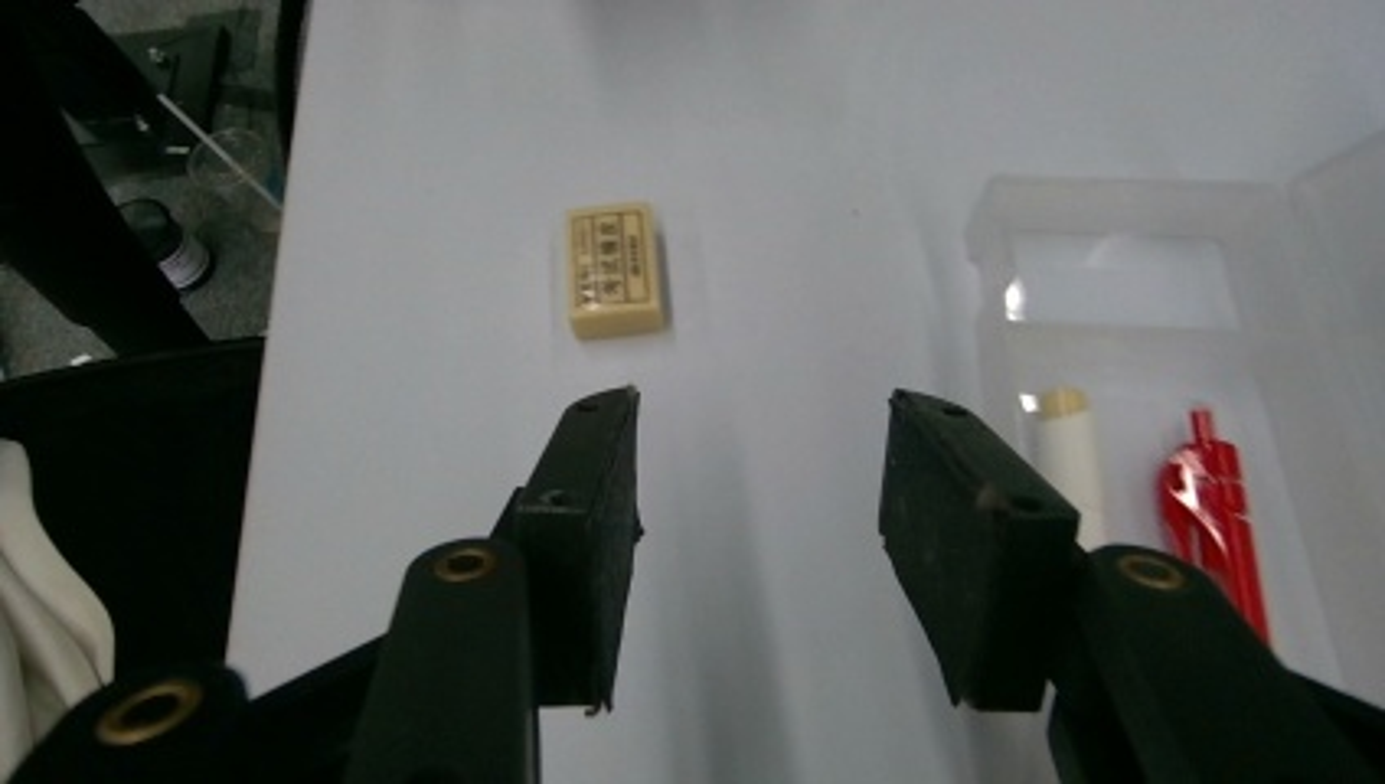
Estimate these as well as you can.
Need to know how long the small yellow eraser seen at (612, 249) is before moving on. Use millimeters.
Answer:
34 millimeters.
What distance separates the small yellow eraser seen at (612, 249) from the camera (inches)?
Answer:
7.1 inches.
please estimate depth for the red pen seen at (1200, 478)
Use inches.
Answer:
6.1 inches.
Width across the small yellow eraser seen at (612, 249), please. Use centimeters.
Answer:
2.2 centimeters.
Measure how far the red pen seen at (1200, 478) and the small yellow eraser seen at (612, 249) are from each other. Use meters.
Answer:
0.145 meters.
